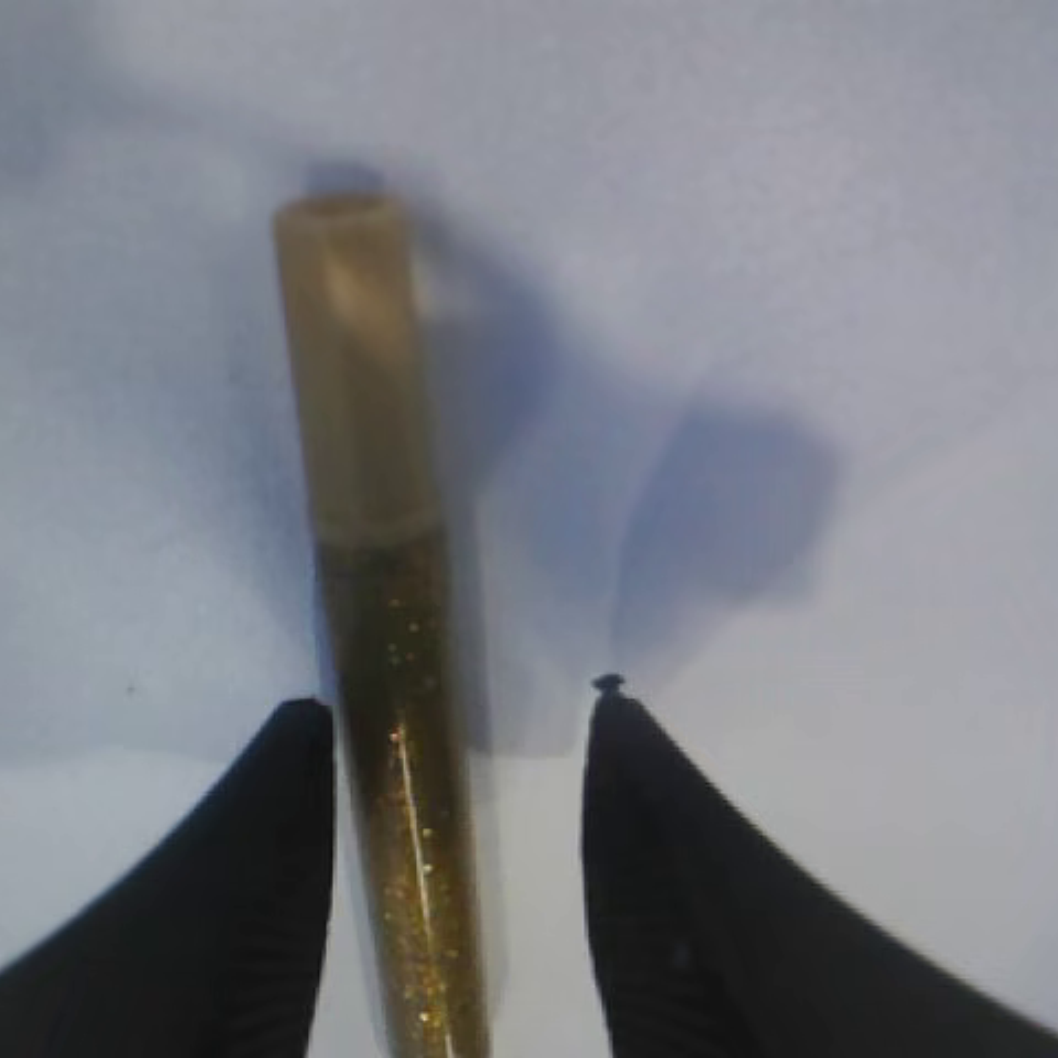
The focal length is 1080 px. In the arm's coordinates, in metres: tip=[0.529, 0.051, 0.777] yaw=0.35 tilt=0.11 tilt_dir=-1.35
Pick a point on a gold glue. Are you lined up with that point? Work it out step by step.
Gold glue: at (380, 664)
Spot straight below the gripper: (462, 778)
Offset right in the image ≈ -0.009 m
Offset up in the image ≈ 0.016 m
Image right, in the arm's axes = (cos(yaw), sin(yaw)) = (cos(0.35), sin(0.35)) = (0.939, 0.343)
Image up, in the arm's axes = (-sin(yaw), cos(yaw)) = (-0.343, 0.939)
Move = offset right × image right + offset up × image up = -0.009 × (0.939, 0.343) + 0.016 × (-0.343, 0.939) = (-0.014, 0.012) m
Target = tip + move = (0.529, 0.051) + (-0.014, 0.012) = (0.515, 0.063) m
Distance to move = √((-0.014)² + 0.012²) = 0.018 m
Lined up (within 0.02 m)? 0.018 < 0.02, so yes
